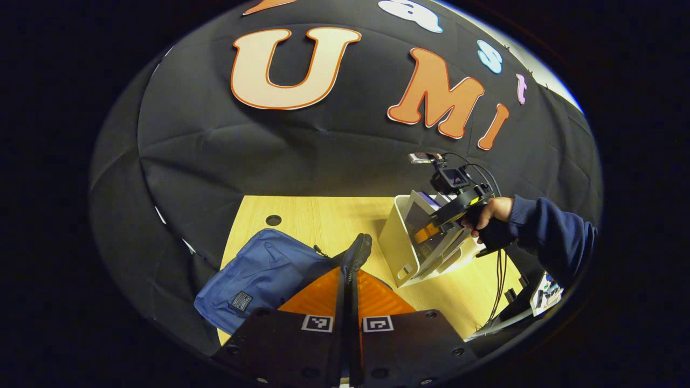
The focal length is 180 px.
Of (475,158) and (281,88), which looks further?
(475,158)

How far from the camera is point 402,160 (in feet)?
1.989

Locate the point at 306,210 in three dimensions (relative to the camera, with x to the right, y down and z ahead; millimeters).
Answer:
(-135, 56, 624)

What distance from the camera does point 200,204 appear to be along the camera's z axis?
50.7 cm

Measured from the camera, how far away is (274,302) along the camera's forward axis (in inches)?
9.91

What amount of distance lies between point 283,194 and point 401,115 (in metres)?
0.539

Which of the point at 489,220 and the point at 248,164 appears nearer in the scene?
the point at 489,220

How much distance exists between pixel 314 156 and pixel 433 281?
0.598 m

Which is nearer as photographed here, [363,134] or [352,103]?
[352,103]

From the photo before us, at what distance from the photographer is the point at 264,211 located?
582 millimetres

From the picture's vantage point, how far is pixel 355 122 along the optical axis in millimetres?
457

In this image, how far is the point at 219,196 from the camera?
543 millimetres

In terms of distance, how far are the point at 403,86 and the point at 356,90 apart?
0.449 feet

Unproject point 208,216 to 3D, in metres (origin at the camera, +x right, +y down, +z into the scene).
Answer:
(-0.556, 0.088, 0.549)

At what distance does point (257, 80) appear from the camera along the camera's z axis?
0.299m

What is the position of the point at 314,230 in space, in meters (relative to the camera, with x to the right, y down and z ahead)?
(-0.097, 0.124, 0.558)

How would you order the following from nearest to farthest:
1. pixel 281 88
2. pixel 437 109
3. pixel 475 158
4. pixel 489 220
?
1. pixel 489 220
2. pixel 281 88
3. pixel 437 109
4. pixel 475 158

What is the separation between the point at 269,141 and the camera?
18.28 inches

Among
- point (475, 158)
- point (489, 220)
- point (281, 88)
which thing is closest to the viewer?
point (489, 220)

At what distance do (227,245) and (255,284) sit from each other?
261mm

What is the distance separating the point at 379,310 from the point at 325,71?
0.493 metres

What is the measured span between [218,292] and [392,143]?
66.1cm

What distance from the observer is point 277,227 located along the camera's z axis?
0.541 meters
